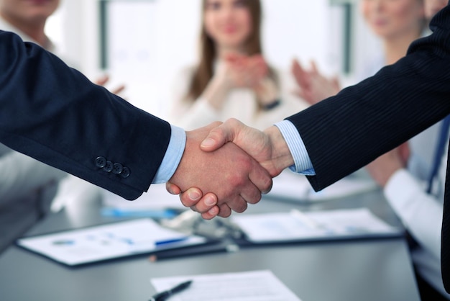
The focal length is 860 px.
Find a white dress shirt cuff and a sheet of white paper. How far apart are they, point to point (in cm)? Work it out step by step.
White dress shirt cuff: pixel (171, 155), depth ≈ 124.9 cm
Sheet of white paper: pixel (106, 242), depth ≈ 130.5 cm
Gap in the image plane ≈ 16.7 cm
Depth gap = 130.5 − 124.9 = 5.6 cm
Straight-line distance = √(gap in the image plane² + depth gap²) = √(16.7² + 5.6²) = 17.6 cm
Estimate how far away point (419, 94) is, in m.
1.24
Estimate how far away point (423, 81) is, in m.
1.25
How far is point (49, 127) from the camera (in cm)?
112.5
